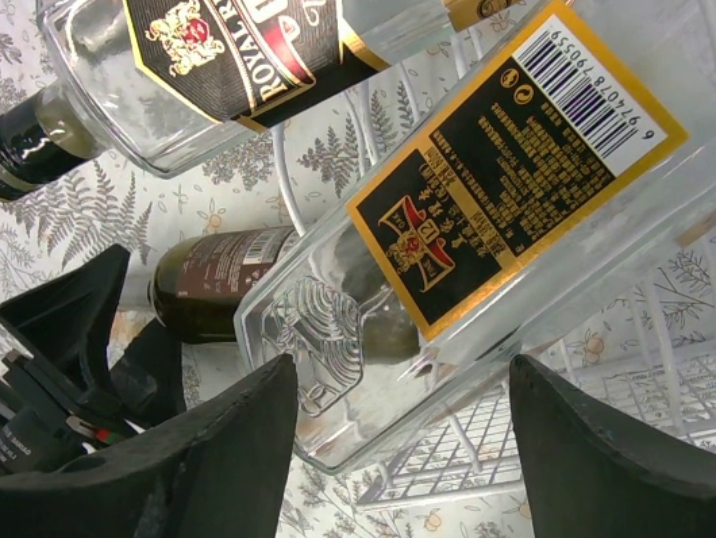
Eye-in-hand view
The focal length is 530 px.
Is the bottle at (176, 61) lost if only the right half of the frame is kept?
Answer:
yes
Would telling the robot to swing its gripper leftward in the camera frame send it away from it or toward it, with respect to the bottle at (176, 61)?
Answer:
toward it
